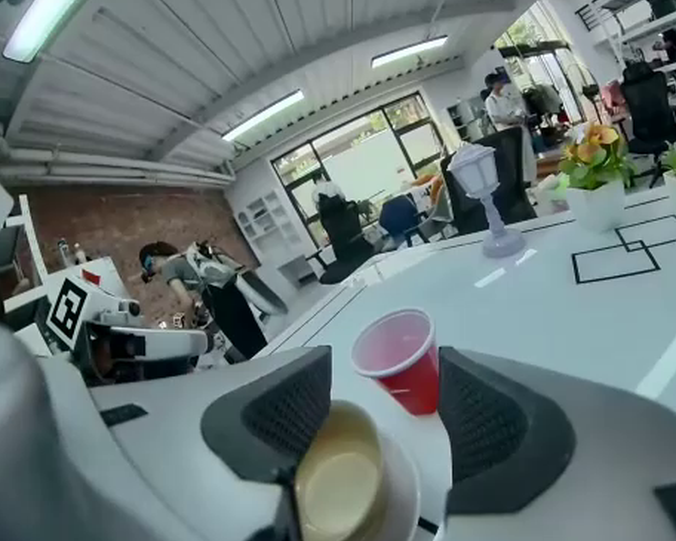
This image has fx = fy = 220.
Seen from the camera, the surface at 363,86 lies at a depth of 319cm.
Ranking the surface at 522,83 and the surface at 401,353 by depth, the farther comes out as the surface at 522,83.
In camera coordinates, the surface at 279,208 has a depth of 409cm.
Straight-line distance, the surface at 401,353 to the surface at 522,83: 563cm.
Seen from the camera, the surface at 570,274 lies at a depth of 18cm.
